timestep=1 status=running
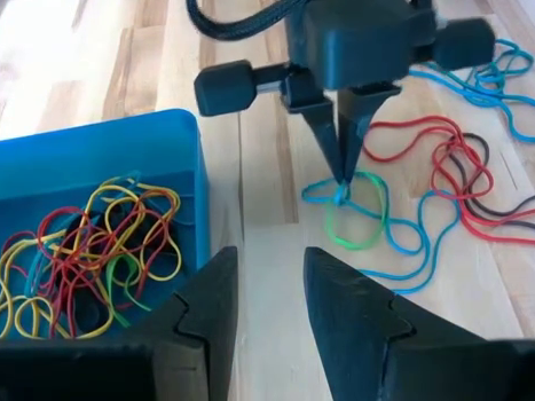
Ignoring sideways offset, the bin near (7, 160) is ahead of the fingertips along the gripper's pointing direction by 20.7 cm.
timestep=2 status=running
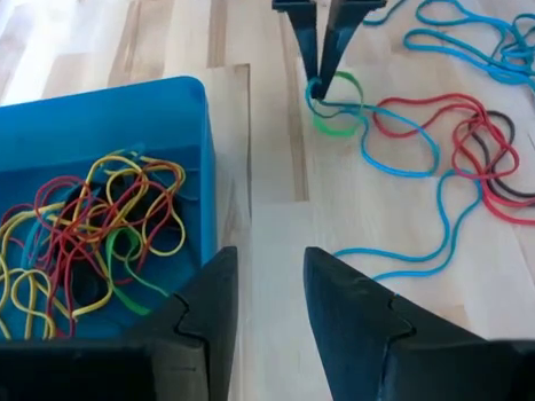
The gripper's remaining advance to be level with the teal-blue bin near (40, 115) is 19.7 cm.
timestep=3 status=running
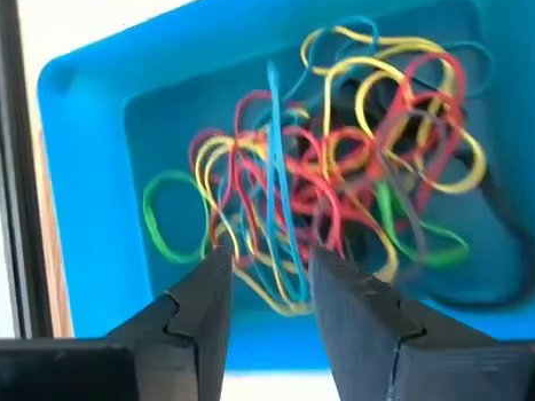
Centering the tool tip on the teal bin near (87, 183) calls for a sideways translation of 10.9 cm left.
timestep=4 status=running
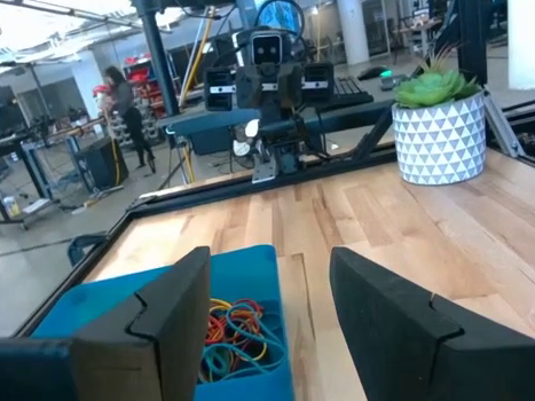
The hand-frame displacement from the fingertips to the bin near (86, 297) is 19.7 cm left, 21.3 cm down and 28.6 cm forward.
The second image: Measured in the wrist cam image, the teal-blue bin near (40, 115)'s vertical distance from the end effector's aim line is 1.8 cm up.
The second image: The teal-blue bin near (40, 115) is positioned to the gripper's left.
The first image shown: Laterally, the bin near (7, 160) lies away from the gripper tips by 20.6 cm left.
